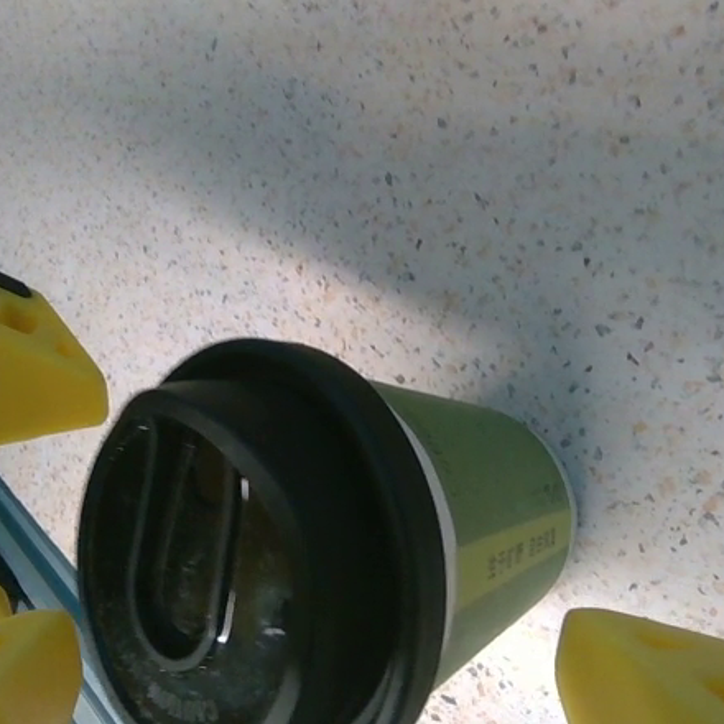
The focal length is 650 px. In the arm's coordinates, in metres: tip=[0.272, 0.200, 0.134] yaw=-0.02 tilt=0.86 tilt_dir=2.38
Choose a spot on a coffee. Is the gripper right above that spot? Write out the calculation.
Coffee: pixel (321, 576)
Spot straight below the gripper: (318, 640)
Gap right in the image: about 0.001 m
Gap up in the image: about 0.009 m
Image right, in the arm's axes = (cos(yaw), sin(yaw)) = (cos(-0.02), sin(-0.02)) = (1.000, -0.020)
Image up, in the arm's axes = (-sin(yaw), cos(yaw)) = (0.020, 1.000)
Move = gap right * image right + gap up * image up = 0.001 * (1.000, -0.020) + 0.009 * (0.020, 1.000) = (0.001, 0.009) m
Goal = tip + move = (0.272, 0.200) + (0.001, 0.009) = (0.273, 0.209) m
Distance to move = sqrt(0.001^2 + 0.009^2) = 0.009 m
Lined up (within 0.02 m)? 0.009 < 0.02, so yes
